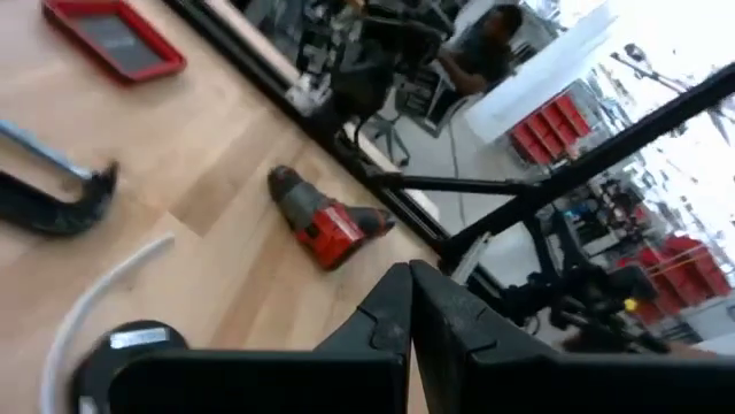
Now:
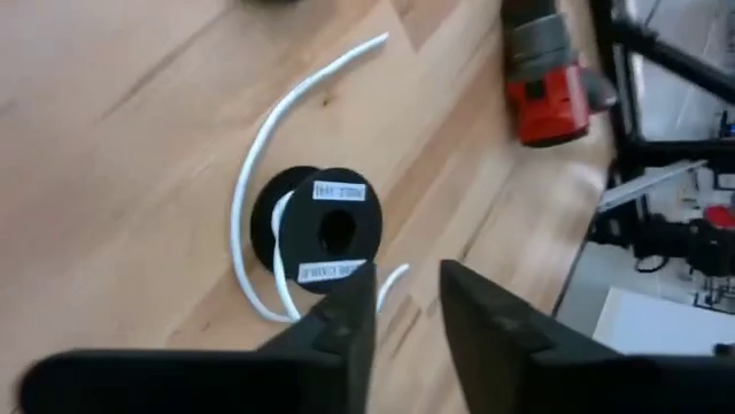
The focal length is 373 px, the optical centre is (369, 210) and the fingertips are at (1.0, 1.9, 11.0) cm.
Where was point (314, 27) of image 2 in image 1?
[107, 244]
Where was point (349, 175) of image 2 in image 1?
[149, 323]
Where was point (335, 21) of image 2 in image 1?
[125, 236]
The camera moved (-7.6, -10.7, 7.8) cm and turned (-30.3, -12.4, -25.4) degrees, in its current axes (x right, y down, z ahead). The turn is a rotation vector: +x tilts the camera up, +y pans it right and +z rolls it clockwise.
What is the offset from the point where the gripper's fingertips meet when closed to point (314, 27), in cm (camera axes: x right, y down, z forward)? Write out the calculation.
Match in image 1: (107, 244)
Lens distortion: small
Without the rotation = (107, 244) rotated by (30.3, 12.4, 25.4) degrees = (235, -61)
Parallax in y = -61 - 27 = -88 px
Pixels from centre = -61 - 210 = -271 px
Depth = (focal length * move down - pixels from centre * move ahead) / parallax = (373 * (-10.7) - (-271) * 7.8) / (-88) = (-3991.1 - (-2113.8)) / (-88) = -1877.3 / (-88) = 21.3 cm
Right of the camera = (x - centre x) * depth / focal length = (314 - 369) * 21.3 / 373 = -3.1 cm
Down from the camera = (y - centre y) * depth / focal length = (27 - 210) * 21.3 / 373 = -10.5 cm
From the fingertips = (right, down, depth) - fingertips = (-3.1, -10.5, 21.3) - (1.0, 1.9, 11.0) = (-4.1, -12.4, 10.3) cm
Between the fingers? no
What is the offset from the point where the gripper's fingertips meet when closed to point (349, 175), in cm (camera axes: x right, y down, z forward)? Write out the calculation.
Match in image 1: (149, 323)
Lens distortion: small
Without the rotation = (149, 323) rotated by (30.3, 12.4, 25.4) degrees = (257, 42)
Parallax in y = 42 - 175 = -133 px
Pixels from centre = 42 - 210 = -168 px
Depth = (focal length * move down - pixels from centre * move ahead) / parallax = (373 * (-10.7) - (-168) * 7.8) / (-133) = (-3991.1 - (-1310.4)) / (-133) = -2680.7 / (-133) = 20.2 cm
Right of the camera = (x - centre x) * depth / focal length = (349 - 369) * 20.2 / 373 = -1.1 cm
Down from the camera = (y - centre y) * depth / focal length = (175 - 210) * 20.2 / 373 = -1.9 cm
From the fingertips = (right, down, depth) - fingertips = (-1.1, -1.9, 20.2) - (1.0, 1.9, 11.0) = (-2.1, -3.8, 9.2) cm
Between the fingers? no
